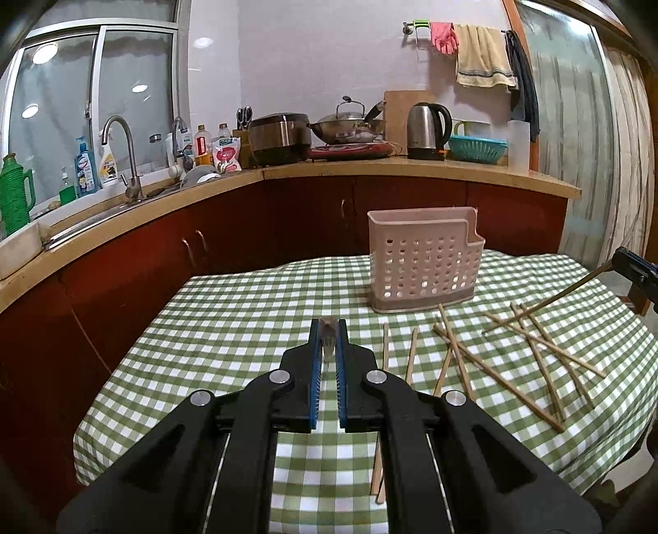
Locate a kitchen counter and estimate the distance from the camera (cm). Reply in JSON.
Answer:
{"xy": [411, 168], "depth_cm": 68.9}

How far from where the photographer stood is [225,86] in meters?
1.23

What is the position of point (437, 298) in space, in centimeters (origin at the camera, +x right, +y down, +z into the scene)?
(17.2, 5.2, 37.5)

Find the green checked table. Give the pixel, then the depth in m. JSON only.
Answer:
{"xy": [230, 328], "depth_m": 0.373}

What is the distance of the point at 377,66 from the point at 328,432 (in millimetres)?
1468

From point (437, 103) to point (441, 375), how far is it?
1.26 metres

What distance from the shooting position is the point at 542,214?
1.869 feet

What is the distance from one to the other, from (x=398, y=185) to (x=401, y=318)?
504 mm

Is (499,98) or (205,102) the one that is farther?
(205,102)

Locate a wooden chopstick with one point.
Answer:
(328,349)

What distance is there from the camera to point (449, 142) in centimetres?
88.9

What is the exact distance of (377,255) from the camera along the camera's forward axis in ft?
1.14

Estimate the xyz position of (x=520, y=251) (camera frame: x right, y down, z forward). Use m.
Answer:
(0.622, -0.047, 0.653)

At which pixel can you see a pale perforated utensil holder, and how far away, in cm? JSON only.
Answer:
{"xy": [423, 263], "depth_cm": 34.5}

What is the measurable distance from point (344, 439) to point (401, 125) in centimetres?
127.5

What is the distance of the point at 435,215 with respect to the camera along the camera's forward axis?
1.245 feet

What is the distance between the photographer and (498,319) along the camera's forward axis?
1.074 feet

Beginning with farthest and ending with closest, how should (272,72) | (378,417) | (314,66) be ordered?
(272,72), (314,66), (378,417)

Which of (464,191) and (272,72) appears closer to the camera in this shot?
(464,191)

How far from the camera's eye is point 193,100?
3.468ft

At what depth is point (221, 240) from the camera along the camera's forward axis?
76.7 centimetres
